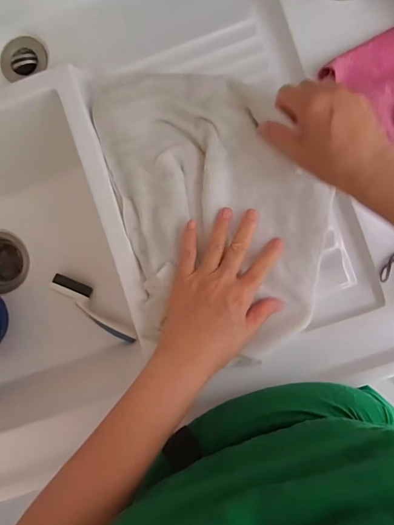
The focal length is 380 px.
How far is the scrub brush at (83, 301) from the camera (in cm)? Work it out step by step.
Edges: (55, 274), (136, 340)
Physical size parallel to the image plane ≈ 17.5 cm
Size in the image = √((136 - 55)² + (340 - 274)²) = 104 px
Distance from the camera = focal length × physical size / size in the image = 380 × 17.5 / 104 = 63.9 cm
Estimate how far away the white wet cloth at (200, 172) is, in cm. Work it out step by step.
Edges: (237, 81), (239, 361)
Physical size parallel to the image plane ≈ 31.0 cm
Size in the image = √((239 - 237)² + (361 - 81)²) = 280 px
Distance from the camera = focal length × physical size / size in the image = 380 × 31.0 / 280 = 42.1 cm
